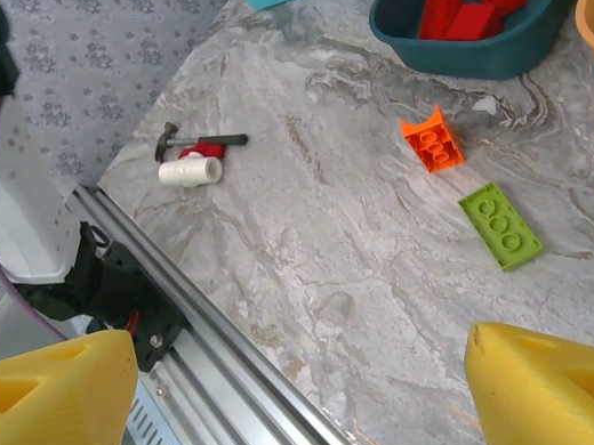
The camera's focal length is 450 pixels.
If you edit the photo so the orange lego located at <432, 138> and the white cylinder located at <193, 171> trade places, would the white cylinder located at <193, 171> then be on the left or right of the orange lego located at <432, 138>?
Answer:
right
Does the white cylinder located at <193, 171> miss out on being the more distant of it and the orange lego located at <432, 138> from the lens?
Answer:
no
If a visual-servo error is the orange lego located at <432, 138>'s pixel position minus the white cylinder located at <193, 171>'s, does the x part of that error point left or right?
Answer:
right
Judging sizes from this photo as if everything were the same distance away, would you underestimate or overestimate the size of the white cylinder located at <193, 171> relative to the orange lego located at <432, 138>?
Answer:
underestimate
